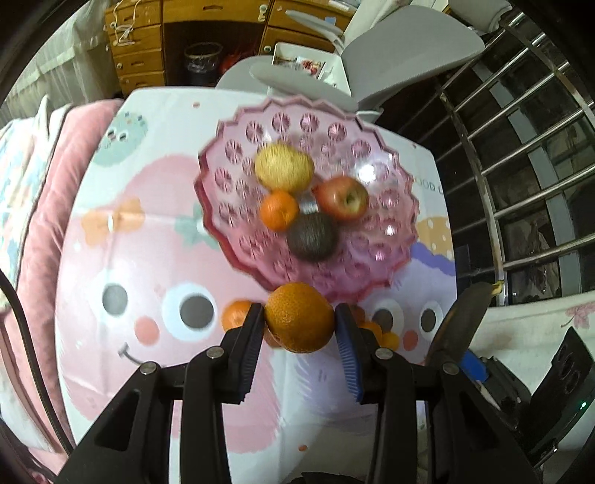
Q1. Which lies at a shorter distance from the camera: the dark round fruit at [312, 237] or the pink scalloped plate at [375, 246]? Tell me briefly.
A1. The dark round fruit, it seems.

Q2. What's the spatial distance between the pink scalloped plate at [375, 246] and the dark round fruit at [312, 237] (mm)? Tell me briefly.
A2. It comes to 103 millimeters.

Q3. In the real world, how wide is the dark round fruit at [312, 237] (mm)? Tell me briefly.
A3. Looks like 52 millimeters.

